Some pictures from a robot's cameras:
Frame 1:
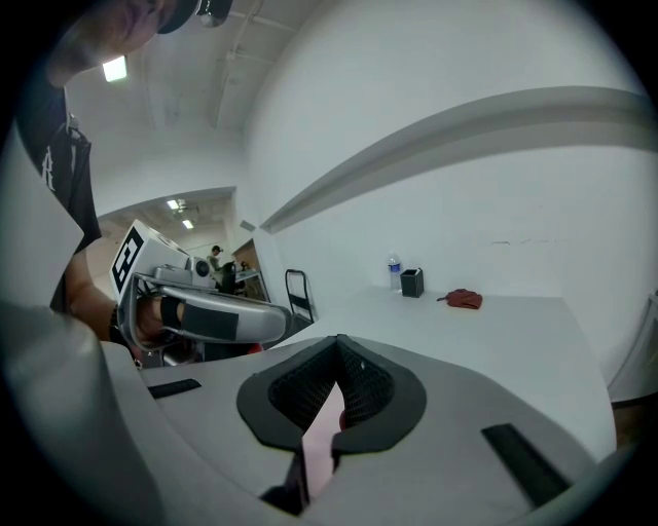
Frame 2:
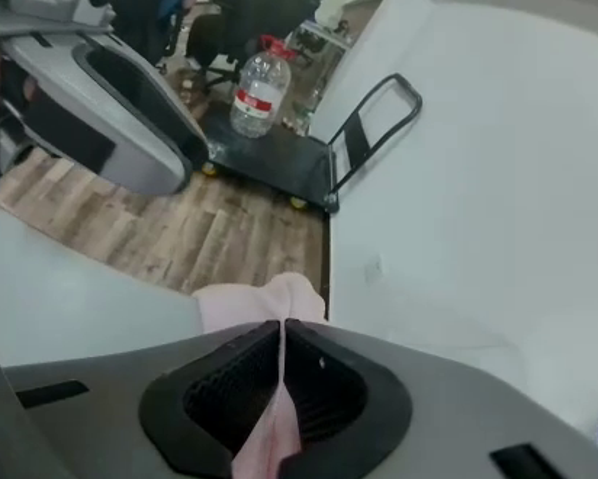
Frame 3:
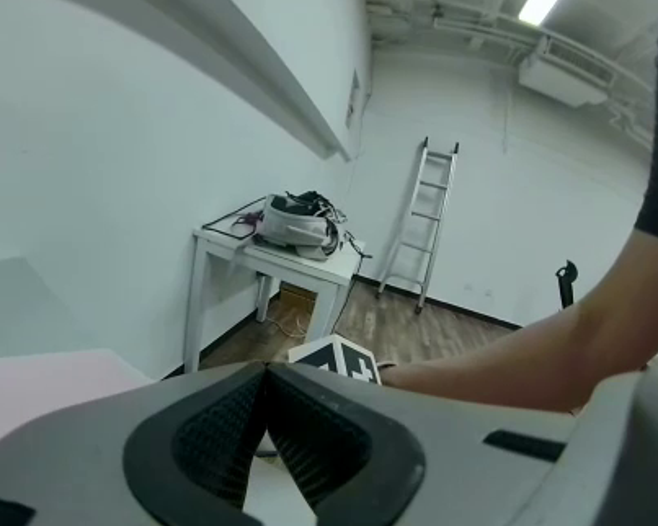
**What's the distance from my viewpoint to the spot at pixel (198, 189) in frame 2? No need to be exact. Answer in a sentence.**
I'd estimate 101 cm.

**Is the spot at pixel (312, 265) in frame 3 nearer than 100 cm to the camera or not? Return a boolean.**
True

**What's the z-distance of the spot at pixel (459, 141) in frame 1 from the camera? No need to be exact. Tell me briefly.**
Close to 42 cm.

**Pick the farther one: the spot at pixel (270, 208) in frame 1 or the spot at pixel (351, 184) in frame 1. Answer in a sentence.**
I'd go with the spot at pixel (270, 208) in frame 1.

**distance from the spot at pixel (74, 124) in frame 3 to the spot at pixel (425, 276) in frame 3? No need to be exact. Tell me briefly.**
roughly 302 cm

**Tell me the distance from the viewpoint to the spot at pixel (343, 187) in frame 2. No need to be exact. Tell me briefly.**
117 cm or so.

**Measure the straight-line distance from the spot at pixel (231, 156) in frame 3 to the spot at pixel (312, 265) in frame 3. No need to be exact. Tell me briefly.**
approx 57 cm

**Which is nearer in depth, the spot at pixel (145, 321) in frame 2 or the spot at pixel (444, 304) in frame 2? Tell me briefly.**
The spot at pixel (145, 321) in frame 2.

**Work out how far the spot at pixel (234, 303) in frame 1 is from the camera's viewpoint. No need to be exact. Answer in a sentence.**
I'd estimate 9 cm.

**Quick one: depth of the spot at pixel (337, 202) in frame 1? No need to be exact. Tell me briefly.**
Depth: 100 cm.

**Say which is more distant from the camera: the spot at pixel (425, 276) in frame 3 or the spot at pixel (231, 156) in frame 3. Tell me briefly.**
Farther: the spot at pixel (425, 276) in frame 3

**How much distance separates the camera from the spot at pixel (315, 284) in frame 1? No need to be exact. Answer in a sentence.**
It's 150 cm away.

